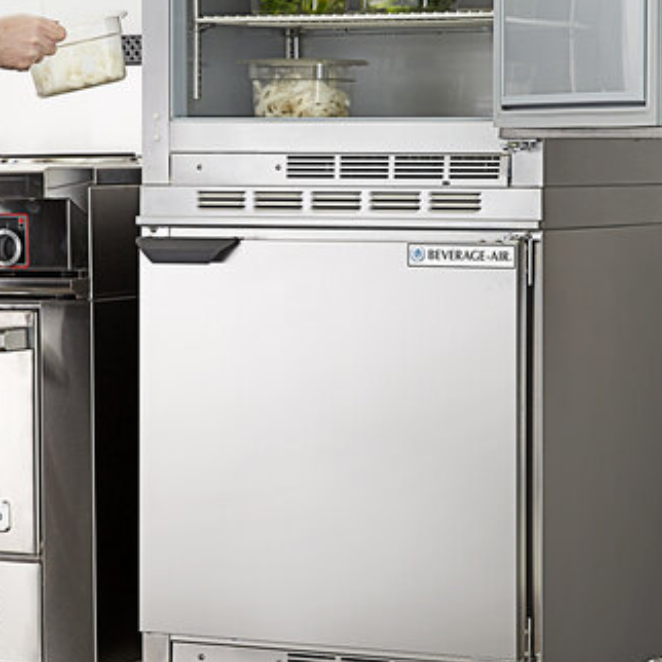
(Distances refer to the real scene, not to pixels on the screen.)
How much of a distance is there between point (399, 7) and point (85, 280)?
2.65ft

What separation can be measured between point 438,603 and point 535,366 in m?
0.46

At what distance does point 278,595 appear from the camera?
13.2ft

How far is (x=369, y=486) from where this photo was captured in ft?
13.0

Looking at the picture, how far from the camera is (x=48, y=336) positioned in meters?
4.12

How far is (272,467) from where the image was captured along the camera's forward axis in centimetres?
403

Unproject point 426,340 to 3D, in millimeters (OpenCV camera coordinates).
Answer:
(168, 16, 3894)

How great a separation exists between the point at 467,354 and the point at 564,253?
0.82ft

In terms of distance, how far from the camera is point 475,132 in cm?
389

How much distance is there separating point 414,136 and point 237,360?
0.52 meters

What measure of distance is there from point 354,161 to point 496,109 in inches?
11.7

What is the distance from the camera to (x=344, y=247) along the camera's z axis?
13.0ft

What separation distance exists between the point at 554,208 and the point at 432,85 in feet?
2.33

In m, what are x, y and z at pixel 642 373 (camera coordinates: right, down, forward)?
(0.59, 0.08, 4.20)

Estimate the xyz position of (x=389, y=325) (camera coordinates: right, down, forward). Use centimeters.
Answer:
(10, -1, 392)

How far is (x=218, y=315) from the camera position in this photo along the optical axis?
4.05m

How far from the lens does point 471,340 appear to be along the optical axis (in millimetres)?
3858

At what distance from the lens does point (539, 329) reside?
3.83 metres
